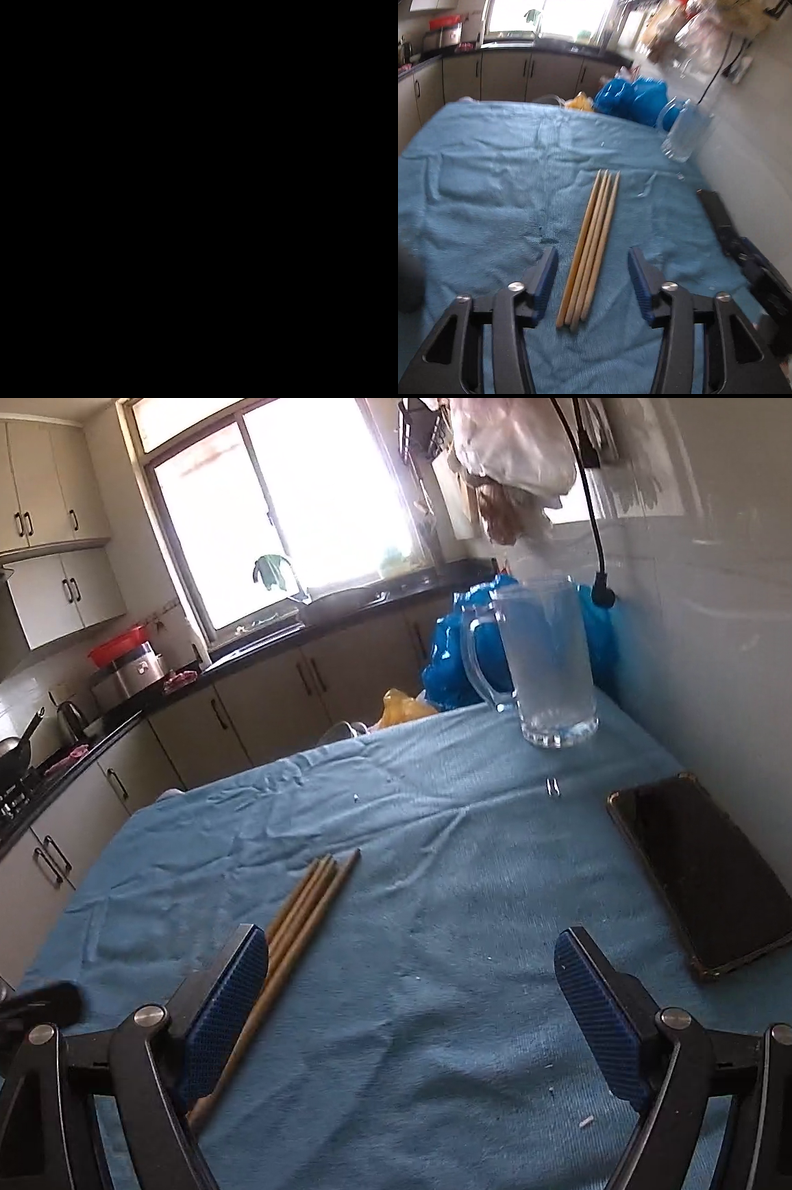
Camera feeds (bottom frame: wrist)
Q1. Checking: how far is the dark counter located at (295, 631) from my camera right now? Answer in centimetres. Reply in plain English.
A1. Close to 137.9 cm.

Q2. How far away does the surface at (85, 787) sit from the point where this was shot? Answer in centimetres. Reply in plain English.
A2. Depth: 109.8 cm.

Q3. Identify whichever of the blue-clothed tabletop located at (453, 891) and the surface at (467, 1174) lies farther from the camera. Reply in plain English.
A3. The blue-clothed tabletop located at (453, 891) is farther.

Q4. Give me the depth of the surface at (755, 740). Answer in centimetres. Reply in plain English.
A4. Roughly 29.3 cm.

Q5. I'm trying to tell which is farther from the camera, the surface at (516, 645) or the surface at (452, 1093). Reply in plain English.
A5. The surface at (516, 645) is deeper.

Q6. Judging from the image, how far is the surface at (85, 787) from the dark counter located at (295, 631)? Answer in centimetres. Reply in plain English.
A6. I get 89.9 cm.

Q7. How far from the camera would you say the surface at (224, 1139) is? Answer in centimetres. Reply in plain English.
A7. Around 15.2 cm.

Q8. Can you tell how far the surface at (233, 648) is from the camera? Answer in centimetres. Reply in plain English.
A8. Maybe 182.8 cm.

